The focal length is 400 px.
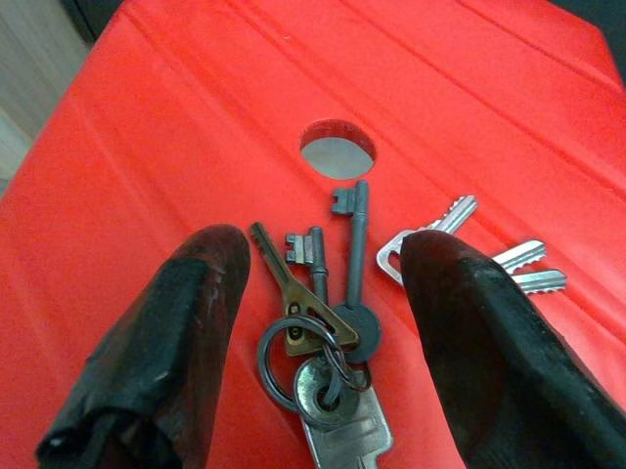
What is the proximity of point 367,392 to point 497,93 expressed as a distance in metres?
0.13

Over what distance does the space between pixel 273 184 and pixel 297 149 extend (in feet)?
0.06

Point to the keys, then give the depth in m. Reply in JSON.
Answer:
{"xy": [330, 315], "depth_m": 0.112}

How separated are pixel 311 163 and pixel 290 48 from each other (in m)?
0.06

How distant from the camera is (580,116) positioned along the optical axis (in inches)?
6.16

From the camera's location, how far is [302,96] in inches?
6.55

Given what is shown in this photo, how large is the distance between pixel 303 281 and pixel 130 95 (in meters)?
0.12

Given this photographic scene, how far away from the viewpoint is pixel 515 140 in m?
0.15

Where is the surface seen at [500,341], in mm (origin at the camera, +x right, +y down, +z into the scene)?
(28, 17, 58)

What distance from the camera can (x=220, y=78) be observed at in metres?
0.17

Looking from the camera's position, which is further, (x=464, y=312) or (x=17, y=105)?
(x=17, y=105)

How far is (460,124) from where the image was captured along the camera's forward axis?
157mm

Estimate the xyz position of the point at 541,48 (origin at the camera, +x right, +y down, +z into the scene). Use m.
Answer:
(0.104, -0.082, 0.176)

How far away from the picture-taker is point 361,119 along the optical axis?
160 millimetres

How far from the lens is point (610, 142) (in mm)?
150

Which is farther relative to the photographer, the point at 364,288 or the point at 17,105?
the point at 17,105

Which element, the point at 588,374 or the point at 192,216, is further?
the point at 192,216

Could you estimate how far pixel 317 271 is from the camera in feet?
0.41
